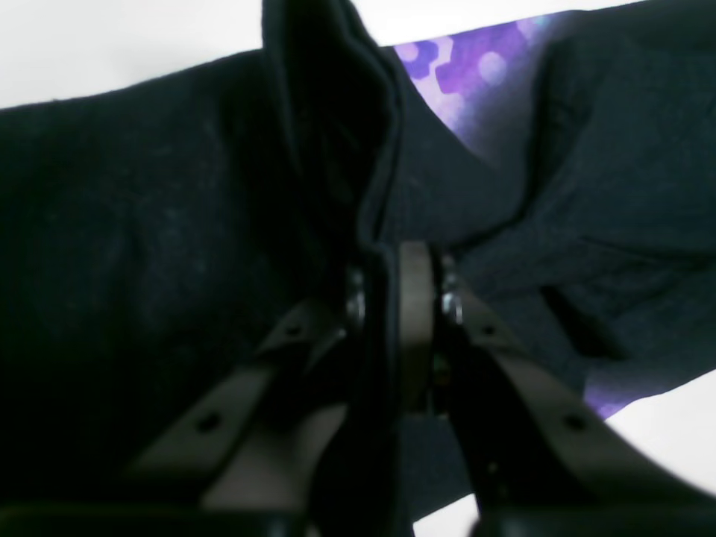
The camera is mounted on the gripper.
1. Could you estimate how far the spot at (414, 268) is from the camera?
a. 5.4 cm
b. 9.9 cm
b
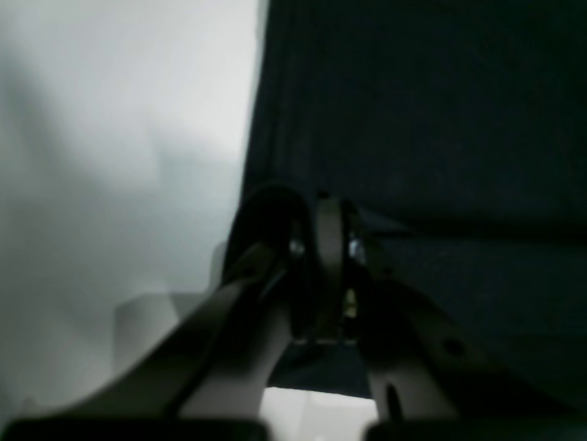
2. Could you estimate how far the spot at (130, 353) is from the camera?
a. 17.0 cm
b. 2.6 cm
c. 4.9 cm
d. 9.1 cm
a
